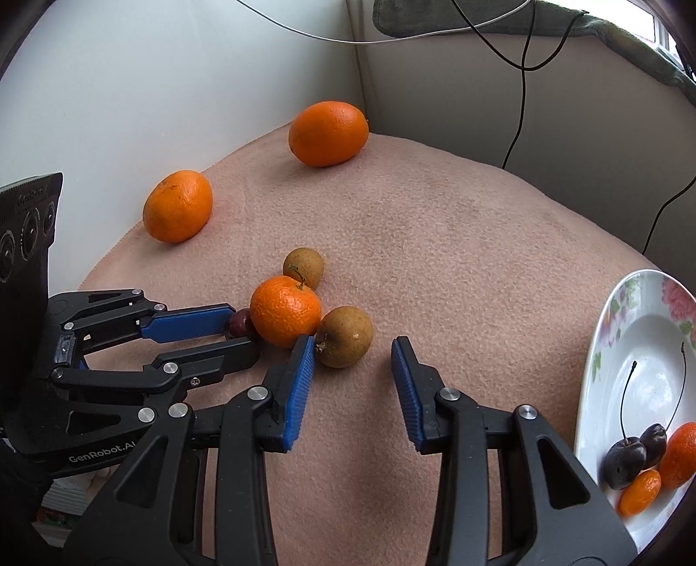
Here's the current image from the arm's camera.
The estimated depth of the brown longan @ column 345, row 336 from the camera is 0.112m.
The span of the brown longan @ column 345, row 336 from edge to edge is 0.025m.
